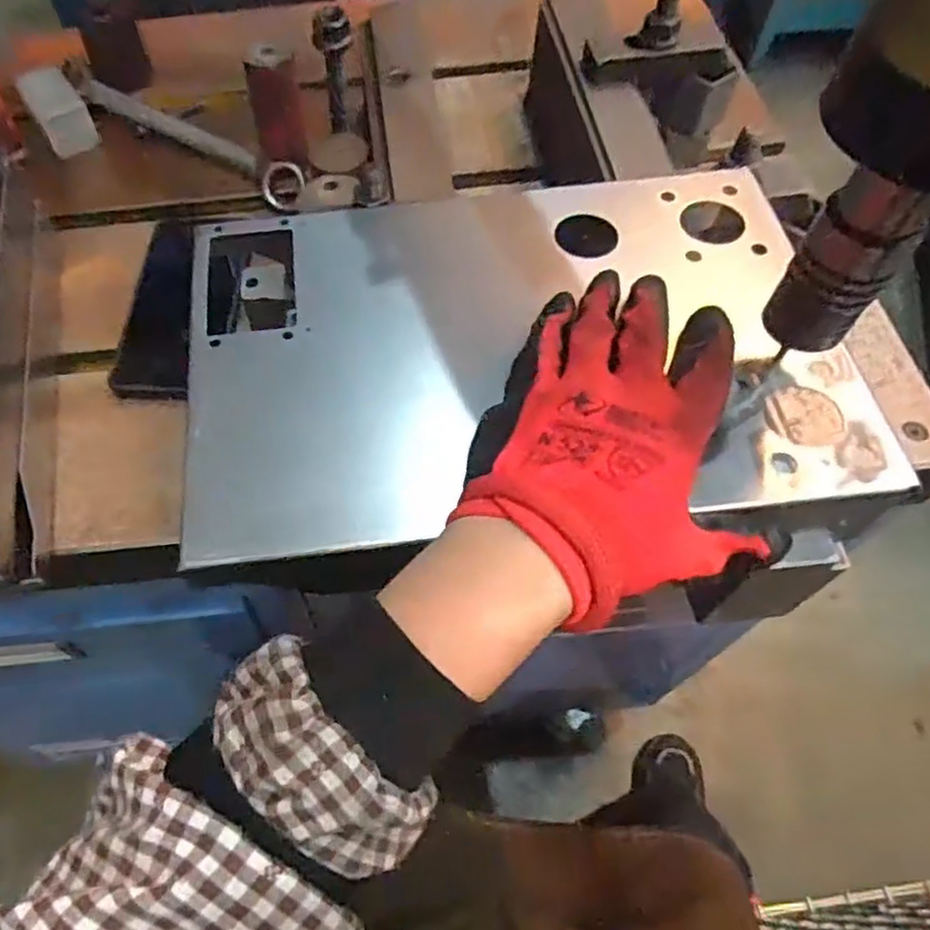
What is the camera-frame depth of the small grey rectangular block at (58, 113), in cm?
63.5
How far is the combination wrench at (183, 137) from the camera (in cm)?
61.4
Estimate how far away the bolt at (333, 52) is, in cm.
50.0
